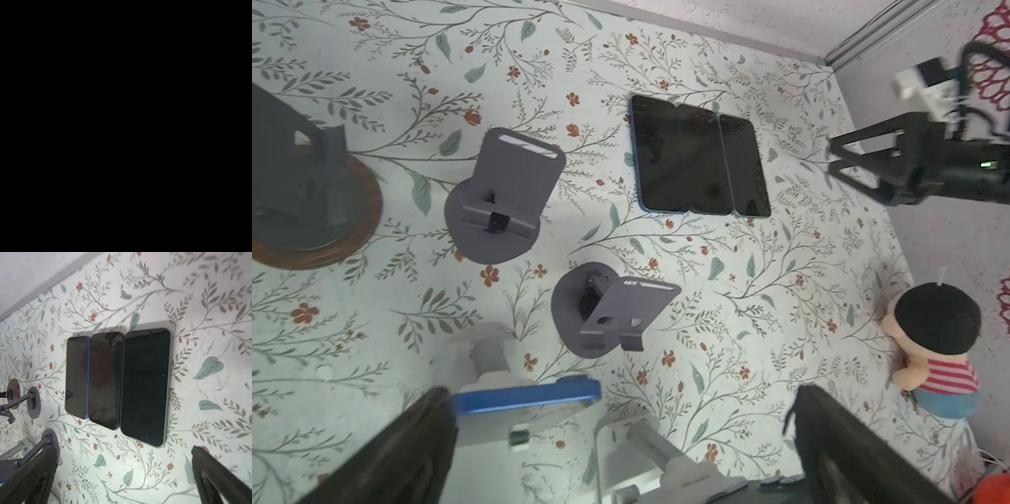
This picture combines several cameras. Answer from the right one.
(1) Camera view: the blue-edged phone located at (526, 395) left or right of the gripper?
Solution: Left.
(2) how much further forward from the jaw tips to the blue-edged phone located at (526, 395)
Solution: 41 millimetres.
